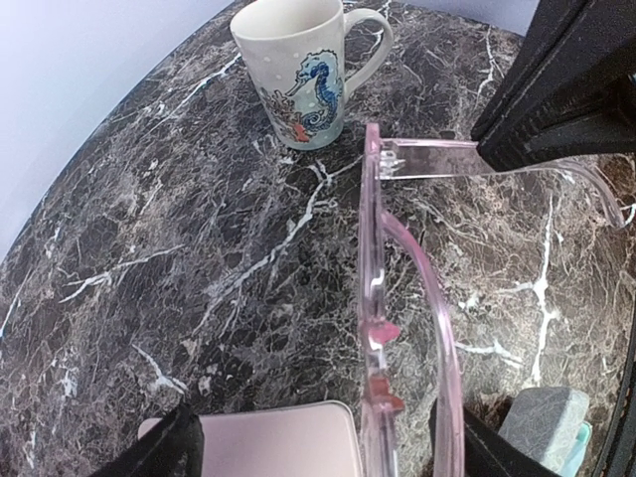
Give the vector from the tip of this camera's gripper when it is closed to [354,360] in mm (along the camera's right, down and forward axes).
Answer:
(31, 37, 153)

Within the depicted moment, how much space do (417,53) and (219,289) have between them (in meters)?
0.38

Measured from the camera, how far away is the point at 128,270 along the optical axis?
310 millimetres

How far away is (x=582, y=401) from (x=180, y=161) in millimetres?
418

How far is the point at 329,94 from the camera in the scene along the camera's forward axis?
0.28 meters

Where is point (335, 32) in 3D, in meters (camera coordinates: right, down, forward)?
(0.020, -0.160, 0.230)

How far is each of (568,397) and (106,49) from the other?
660 mm

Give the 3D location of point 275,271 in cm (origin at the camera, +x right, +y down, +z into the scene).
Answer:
(-2.9, 2.7, 28.7)

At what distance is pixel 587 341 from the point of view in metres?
0.21

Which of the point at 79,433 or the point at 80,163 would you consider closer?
the point at 79,433

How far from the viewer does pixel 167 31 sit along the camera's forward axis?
496 millimetres

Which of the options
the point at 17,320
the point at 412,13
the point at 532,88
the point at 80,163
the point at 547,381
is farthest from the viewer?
the point at 412,13

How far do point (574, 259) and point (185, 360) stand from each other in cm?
35.7

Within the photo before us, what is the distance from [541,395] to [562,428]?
1.45 inches

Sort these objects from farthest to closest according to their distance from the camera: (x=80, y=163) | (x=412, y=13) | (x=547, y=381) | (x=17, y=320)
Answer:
(x=412, y=13), (x=80, y=163), (x=17, y=320), (x=547, y=381)

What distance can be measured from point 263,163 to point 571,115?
28.8cm

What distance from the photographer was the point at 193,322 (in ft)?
0.91

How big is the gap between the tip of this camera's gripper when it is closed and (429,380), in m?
0.17

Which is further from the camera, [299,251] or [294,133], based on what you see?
[294,133]

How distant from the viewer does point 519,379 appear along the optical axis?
0.22 m

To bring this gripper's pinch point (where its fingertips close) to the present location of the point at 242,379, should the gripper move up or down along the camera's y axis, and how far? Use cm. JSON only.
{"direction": "down", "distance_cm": 5.6}

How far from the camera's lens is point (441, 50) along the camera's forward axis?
0.39 metres

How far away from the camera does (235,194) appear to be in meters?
0.33

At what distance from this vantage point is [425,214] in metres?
0.29

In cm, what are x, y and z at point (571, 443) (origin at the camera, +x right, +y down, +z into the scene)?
(14.3, 11.1, 12.4)

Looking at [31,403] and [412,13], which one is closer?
[31,403]

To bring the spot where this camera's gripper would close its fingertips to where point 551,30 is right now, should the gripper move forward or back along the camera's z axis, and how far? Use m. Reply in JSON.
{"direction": "back", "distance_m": 0.019}
